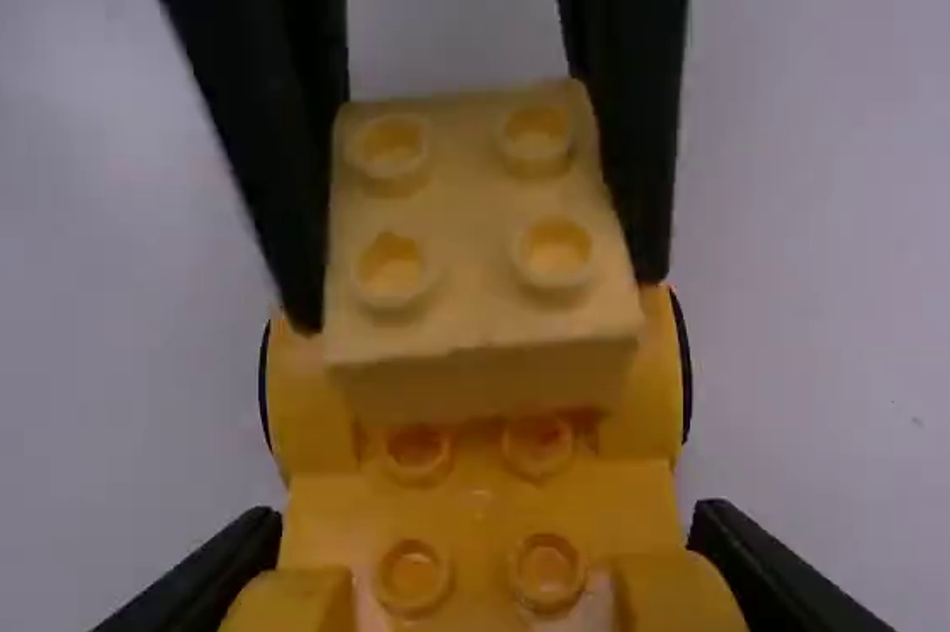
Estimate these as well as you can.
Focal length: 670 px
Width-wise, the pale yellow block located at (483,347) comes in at 0.032 metres.
